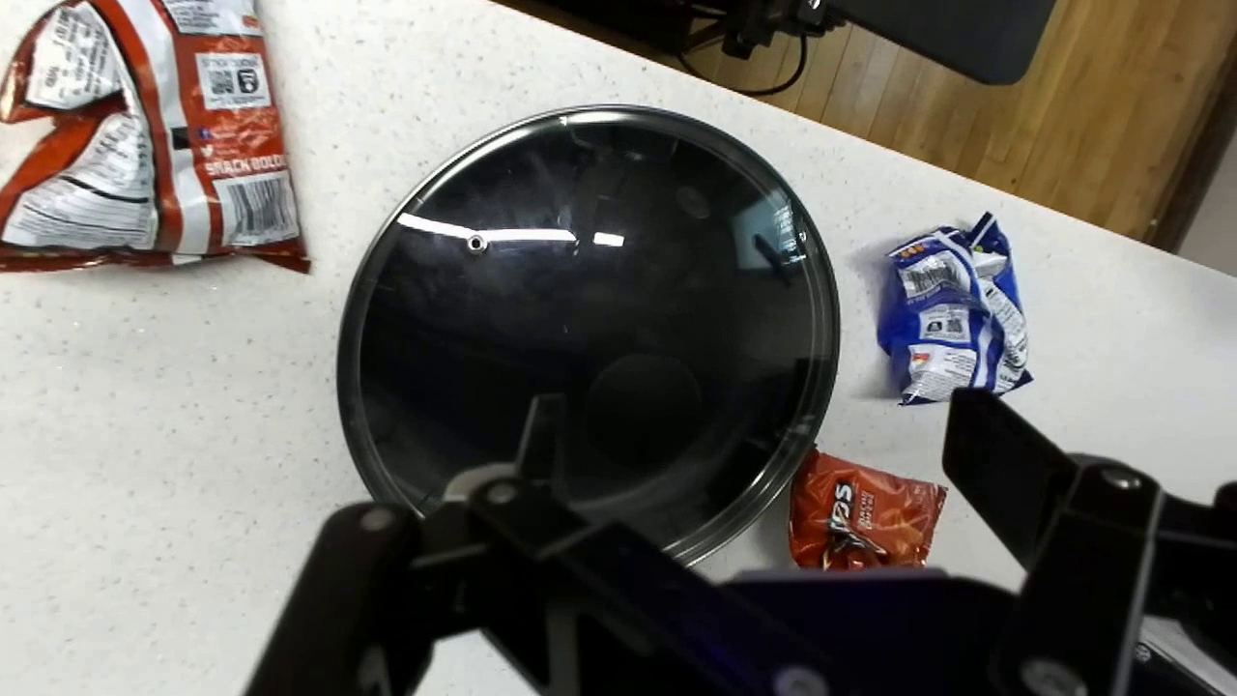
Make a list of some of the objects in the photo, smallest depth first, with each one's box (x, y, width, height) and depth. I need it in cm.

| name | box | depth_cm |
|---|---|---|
| large red chip bag | [0, 0, 308, 272] | 29.7 |
| black pan with glass lid | [338, 106, 501, 457] | 35.2 |
| blue snack bag | [877, 214, 155, 191] | 48.0 |
| small red snack bag | [789, 450, 158, 119] | 49.7 |

